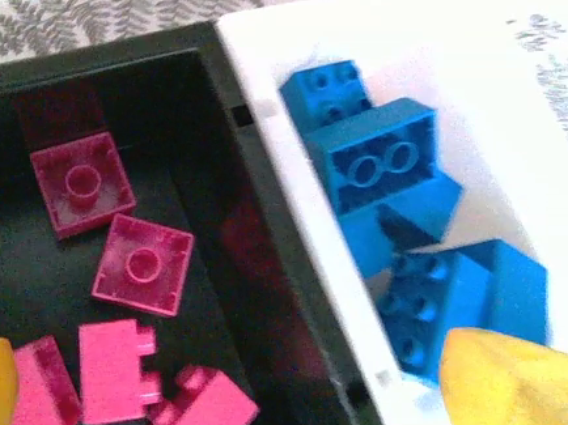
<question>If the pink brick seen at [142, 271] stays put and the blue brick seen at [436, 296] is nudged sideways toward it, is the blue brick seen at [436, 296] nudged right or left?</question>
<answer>left</answer>
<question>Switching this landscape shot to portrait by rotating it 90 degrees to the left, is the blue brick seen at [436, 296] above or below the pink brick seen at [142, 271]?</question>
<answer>above</answer>
